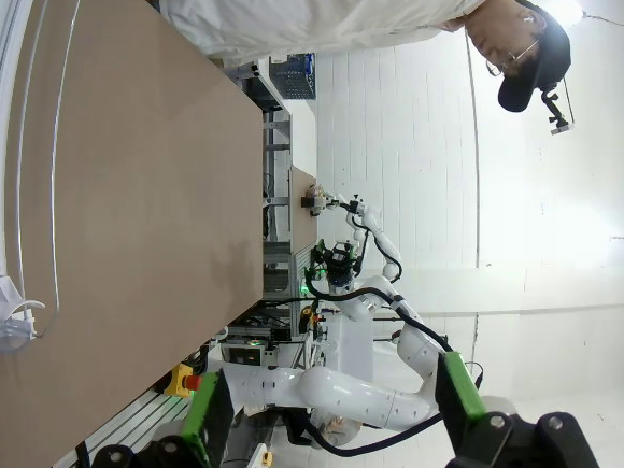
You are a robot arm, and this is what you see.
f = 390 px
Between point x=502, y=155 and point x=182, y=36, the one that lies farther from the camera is point x=502, y=155.
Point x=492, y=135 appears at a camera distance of 4.07 meters.
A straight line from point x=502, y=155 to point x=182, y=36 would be 4.22 meters long.
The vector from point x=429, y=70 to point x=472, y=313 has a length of 2.87 meters.
